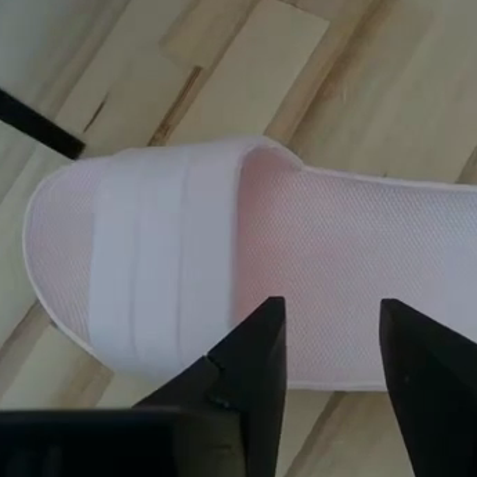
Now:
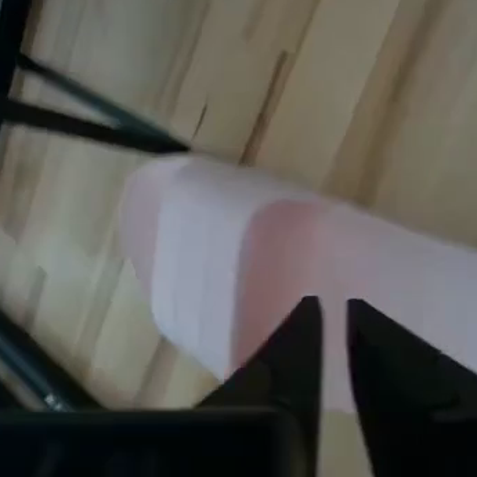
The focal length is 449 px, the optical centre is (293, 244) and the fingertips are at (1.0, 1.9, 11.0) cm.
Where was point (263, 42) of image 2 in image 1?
[177, 55]
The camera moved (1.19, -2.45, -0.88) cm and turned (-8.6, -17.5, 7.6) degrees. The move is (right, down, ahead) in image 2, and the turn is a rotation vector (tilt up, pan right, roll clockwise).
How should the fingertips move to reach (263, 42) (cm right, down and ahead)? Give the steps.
In image 1: (177, 55)
Lens distortion: small
With the camera's turn undone = (177, 55) rotated by (8.6, 17.5, -7.6) degrees = (284, -12)
Parallax in y = -12 - 42 = -54 px
Pixels from centre = -12 - 244 = -256 px
Depth = (focal length · move down - pixels from centre · move ahead) / parallax = (449 · (-2.45) - (-256) · (-0.88)) / (-54) = (-1100.05 - 225.28) / (-54) = -1325.33 / (-54) = 24.5 cm
Right of the camera = (x - centre x) · depth / focal length = (263 - 293) · 24.5 / 449 = -1.6 cm
Down from the camera = (y - centre y) · depth / focal length = (42 - 244) · 24.5 / 449 = -11.0 cm
Offset = (right, down, depth) - fingertips = (-1.6, -11.0, 24.5) - (1.0, 1.9, 11.0) = (-2.6, -12.9, 13.5) cm
Would the fingertips close on that exact spot? no
